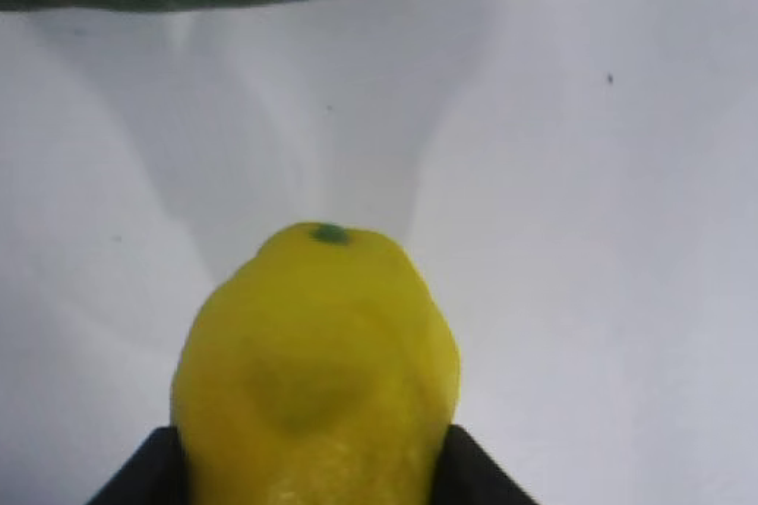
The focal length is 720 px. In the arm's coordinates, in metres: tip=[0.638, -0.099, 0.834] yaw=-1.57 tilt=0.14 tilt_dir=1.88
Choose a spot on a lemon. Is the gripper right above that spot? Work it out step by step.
Lemon: pixel (312, 417)
Spot straight below the gripper: (305, 475)
Offset right in the image ≈ 0.002 m
Offset up in the image ≈ 0.019 m
Image right, in the arm's axes = (cos(yaw), sin(yaw)) = (cos(-1.57), sin(-1.57)) = (0.001, -1.000)
Image up, in the arm's axes = (-sin(yaw), cos(yaw)) = (1.000, 0.001)
Move = offset right × image right + offset up × image up = 0.002 × (0.001, -1.000) + 0.019 × (1.000, 0.001) = (0.019, -0.002) m
Target = tip + move = (0.638, -0.099) + (0.019, -0.002) = (0.657, -0.101) m
Distance to move = √(0.019² + (-0.002)²) = 0.019 m
Lined up (within 0.02 m)? 0.019 < 0.02, so yes
